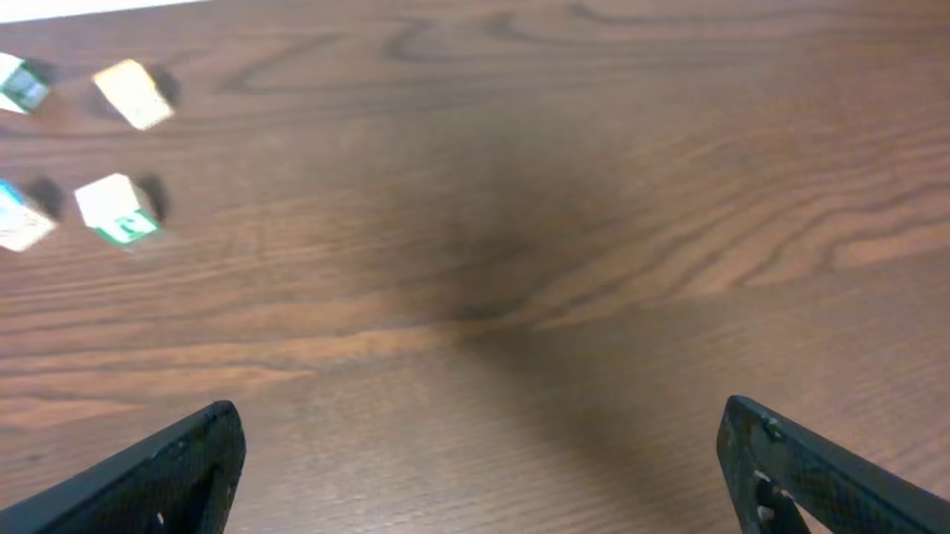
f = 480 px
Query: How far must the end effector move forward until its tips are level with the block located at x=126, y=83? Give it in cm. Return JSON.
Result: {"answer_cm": 29.3}
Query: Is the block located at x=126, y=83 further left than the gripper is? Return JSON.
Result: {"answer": true}
